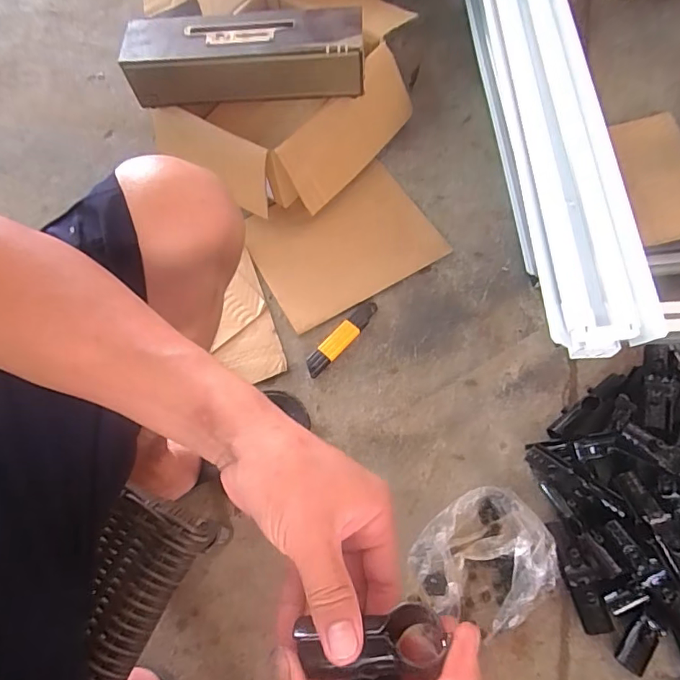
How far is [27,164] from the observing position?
1018mm

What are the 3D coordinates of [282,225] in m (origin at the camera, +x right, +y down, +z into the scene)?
(-0.103, -0.205, 0.877)

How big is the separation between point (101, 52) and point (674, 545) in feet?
4.85

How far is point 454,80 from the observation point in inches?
39.86

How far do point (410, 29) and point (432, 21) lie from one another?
50 millimetres

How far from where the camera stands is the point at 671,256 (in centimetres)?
77.3

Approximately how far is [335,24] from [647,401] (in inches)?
28.46

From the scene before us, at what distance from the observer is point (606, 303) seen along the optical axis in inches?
22.23

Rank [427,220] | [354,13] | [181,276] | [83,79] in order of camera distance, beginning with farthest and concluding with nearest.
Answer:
[83,79]
[427,220]
[354,13]
[181,276]

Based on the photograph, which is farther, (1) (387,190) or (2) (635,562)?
(1) (387,190)

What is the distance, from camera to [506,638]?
0.61 metres

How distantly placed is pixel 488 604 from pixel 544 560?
0.09 meters

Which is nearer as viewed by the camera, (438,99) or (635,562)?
(635,562)

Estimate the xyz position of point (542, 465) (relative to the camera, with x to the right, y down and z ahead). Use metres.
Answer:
(0.273, 0.169, 0.656)

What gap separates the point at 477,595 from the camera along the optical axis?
0.62 meters

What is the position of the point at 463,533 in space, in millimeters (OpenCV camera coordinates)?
(165, 259, 651)

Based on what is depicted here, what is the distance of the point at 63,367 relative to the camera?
1.025 ft

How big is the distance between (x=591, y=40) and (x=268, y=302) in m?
0.90

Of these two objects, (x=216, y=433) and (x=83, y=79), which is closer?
(x=216, y=433)

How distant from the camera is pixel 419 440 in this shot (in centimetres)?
71.1

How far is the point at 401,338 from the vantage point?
779mm

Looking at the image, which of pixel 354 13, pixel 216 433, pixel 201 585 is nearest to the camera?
pixel 216 433

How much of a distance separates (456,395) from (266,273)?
376 mm
